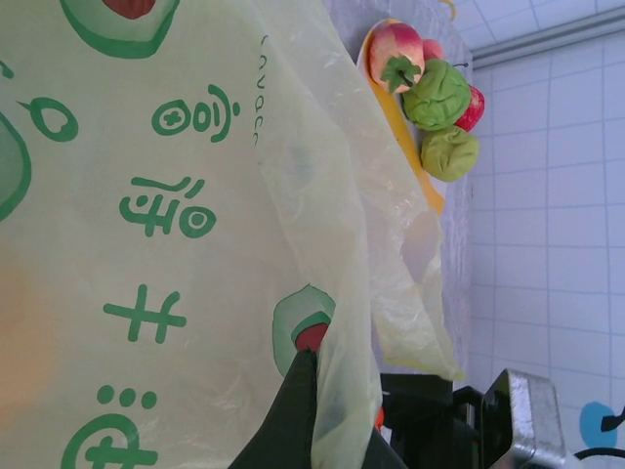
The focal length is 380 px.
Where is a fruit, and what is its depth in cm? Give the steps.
Pixel: (395, 49)
Endpoints: (394, 22), (398, 92)
Size in pixels = sqrt((398 - 394)^2 + (92 - 22)^2) = 70 px
Actual size: about 6.3 cm
Depth = focal length * actual size / size in pixels = 380 * 6.3 / 70 = 34.2 cm
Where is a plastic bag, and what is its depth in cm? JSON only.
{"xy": [205, 170], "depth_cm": 21.8}
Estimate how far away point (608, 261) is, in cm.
62.3
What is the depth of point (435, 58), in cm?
43.0
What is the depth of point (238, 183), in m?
0.22
